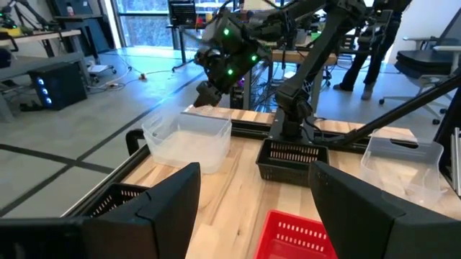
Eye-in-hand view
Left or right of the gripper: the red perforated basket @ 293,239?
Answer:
Should be right.
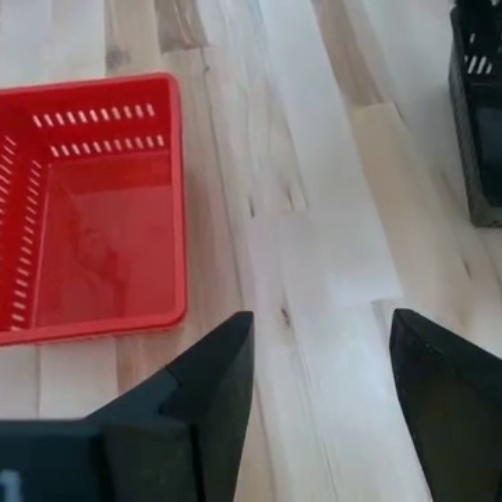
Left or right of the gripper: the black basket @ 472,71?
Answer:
Should be right.
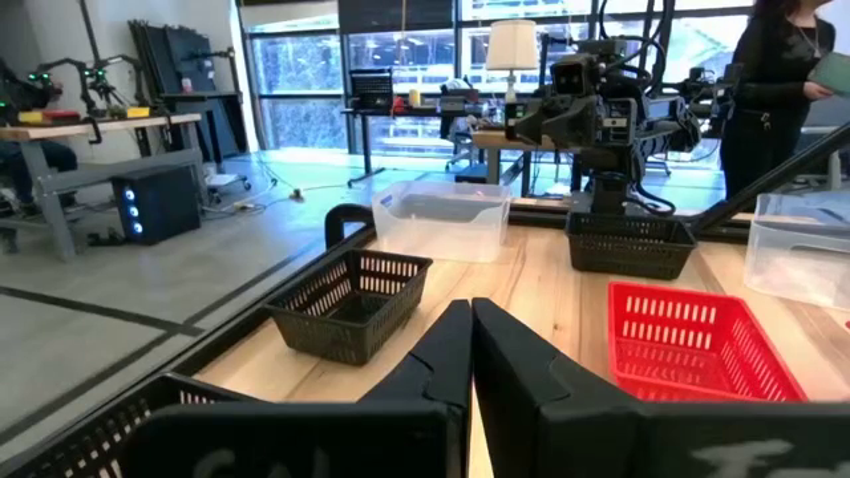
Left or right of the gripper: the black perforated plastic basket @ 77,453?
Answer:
Should be left.
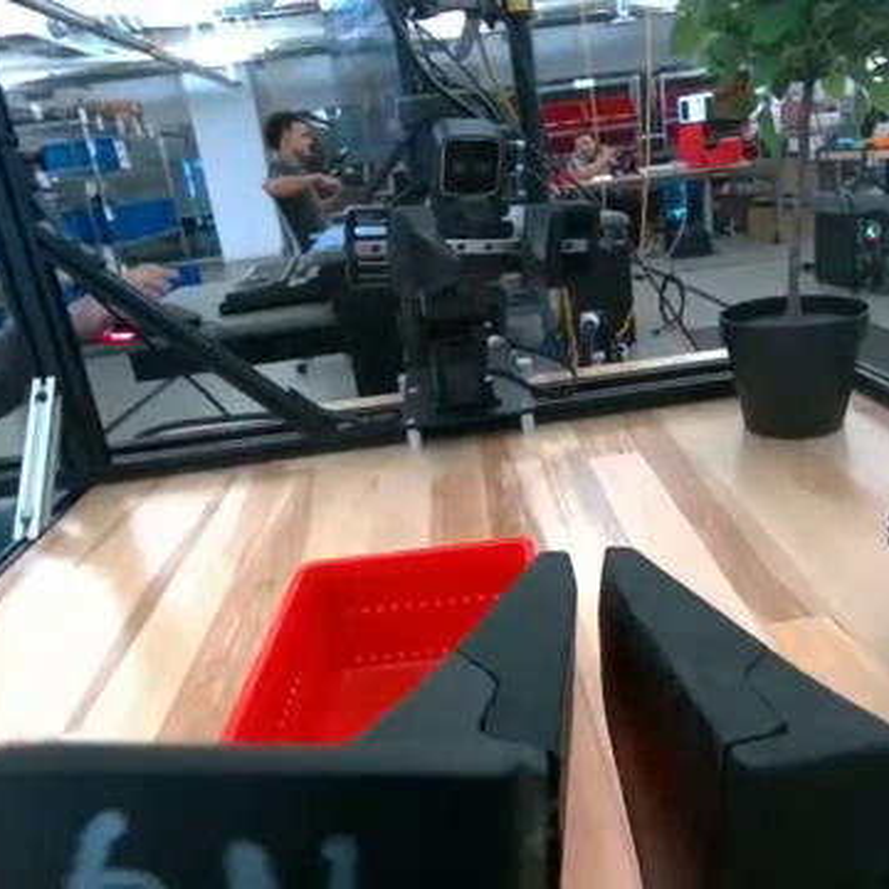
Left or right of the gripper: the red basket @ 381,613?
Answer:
Should be left.
